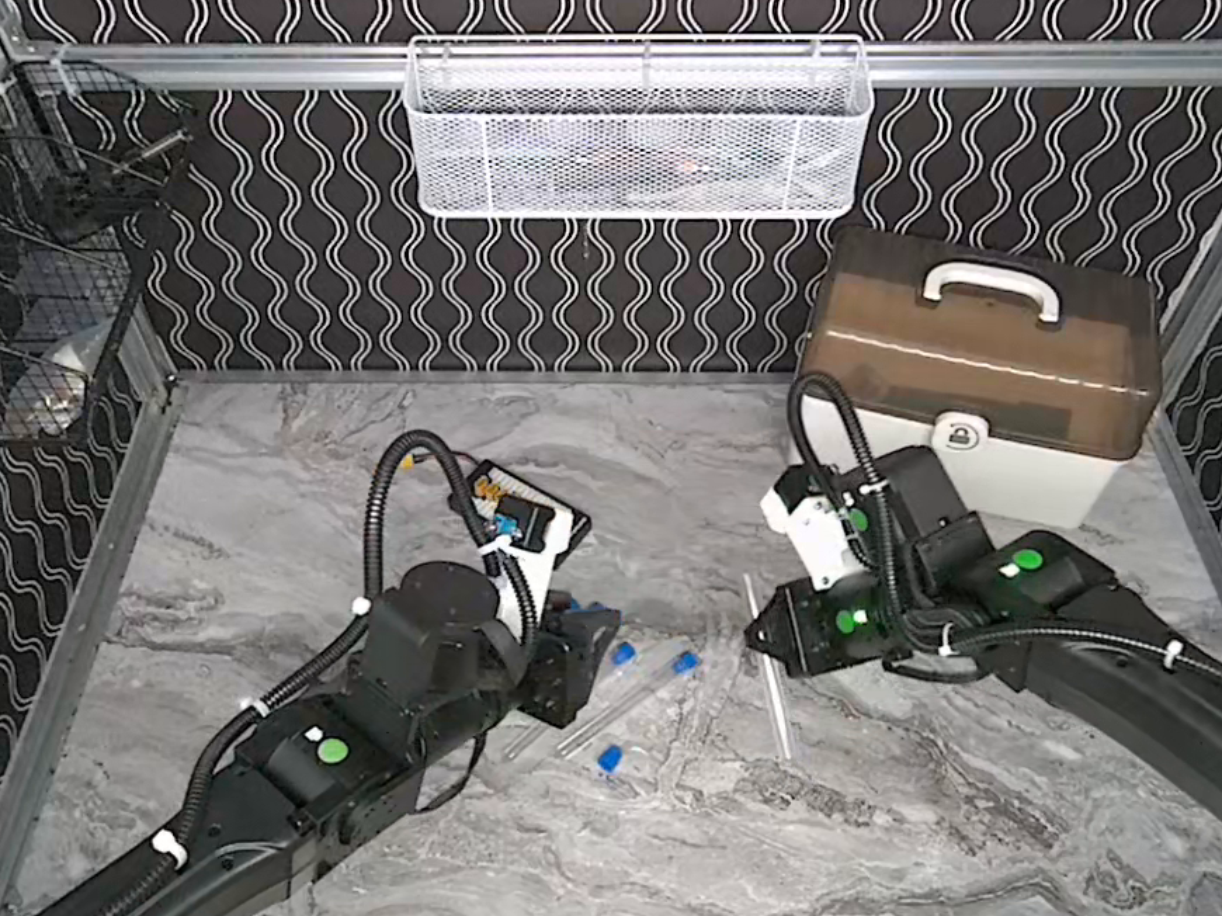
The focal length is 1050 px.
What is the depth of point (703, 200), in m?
0.924
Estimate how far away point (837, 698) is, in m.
0.973
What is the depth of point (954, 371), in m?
0.957
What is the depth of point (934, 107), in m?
1.015
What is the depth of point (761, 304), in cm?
119.9
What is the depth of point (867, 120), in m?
0.875
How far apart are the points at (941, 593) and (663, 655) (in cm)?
43.1
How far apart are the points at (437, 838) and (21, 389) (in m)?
0.501
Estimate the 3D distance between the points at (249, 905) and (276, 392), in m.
0.800
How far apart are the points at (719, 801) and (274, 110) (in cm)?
77.5
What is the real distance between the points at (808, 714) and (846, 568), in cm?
28.1
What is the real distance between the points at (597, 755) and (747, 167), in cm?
55.7
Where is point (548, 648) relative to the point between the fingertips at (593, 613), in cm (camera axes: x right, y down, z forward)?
-2.8, 1.0, -10.4
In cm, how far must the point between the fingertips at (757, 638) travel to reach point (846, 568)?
11.7
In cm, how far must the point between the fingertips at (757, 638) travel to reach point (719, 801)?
18.1
